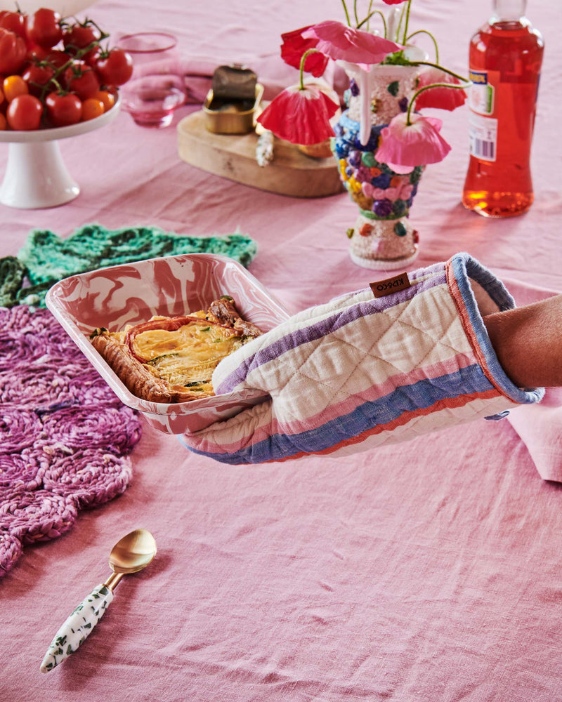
- Which is physically bigger? the gold spoon or the beaded ceramic vase
- the beaded ceramic vase
- I'm curious how wide the beaded ceramic vase is. In m, please. A rough figure will do.
- 0.1 meters
- Give me the depth of the beaded ceramic vase. In m, please. A rough figure will do.
- 1.3 meters
- Check whether the marbled pink baking dish measures more than 0.09 meters from side to side.
- yes
- ok so the marbled pink baking dish and the wooden serving board, which one is further away from the camera in this shot
- the wooden serving board
- distance from camera to the gold spoon, in m? A rough figure will do.
- 1.0 meters
